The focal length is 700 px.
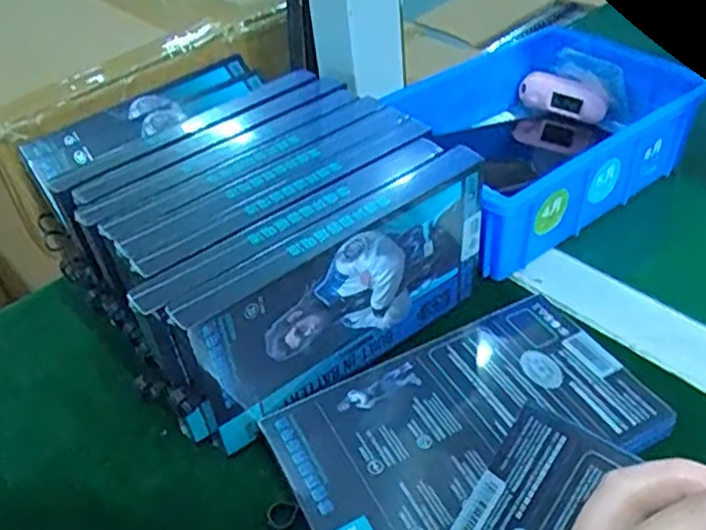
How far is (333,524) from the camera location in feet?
0.943

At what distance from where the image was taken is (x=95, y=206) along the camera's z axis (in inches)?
13.56

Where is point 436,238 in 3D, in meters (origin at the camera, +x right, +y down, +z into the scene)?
(0.042, -0.013, 0.347)

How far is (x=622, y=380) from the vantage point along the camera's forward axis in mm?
329

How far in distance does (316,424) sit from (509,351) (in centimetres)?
10.3

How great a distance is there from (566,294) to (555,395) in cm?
9.3

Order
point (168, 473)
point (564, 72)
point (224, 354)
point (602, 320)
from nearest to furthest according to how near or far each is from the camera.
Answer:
point (224, 354) < point (168, 473) < point (602, 320) < point (564, 72)

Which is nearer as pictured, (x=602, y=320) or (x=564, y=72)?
(x=602, y=320)

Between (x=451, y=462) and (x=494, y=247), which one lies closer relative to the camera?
(x=451, y=462)

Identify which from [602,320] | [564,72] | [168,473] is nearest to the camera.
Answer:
[168,473]

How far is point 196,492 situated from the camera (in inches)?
12.87

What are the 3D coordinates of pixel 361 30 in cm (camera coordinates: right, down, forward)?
(0.5, -14.0, 41.6)

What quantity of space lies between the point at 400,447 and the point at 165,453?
0.118 meters

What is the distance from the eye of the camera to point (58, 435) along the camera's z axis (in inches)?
13.60

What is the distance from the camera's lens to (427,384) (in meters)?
0.336

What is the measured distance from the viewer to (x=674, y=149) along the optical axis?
0.457m

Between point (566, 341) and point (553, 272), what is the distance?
0.275 ft

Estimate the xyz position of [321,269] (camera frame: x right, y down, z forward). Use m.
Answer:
(-0.014, 0.002, 0.306)

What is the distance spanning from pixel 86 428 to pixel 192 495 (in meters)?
0.066

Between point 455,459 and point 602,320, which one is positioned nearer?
point 455,459

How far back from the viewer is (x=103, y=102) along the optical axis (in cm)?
47.2

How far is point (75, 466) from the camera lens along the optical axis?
33.1 cm

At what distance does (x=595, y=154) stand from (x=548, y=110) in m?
0.126
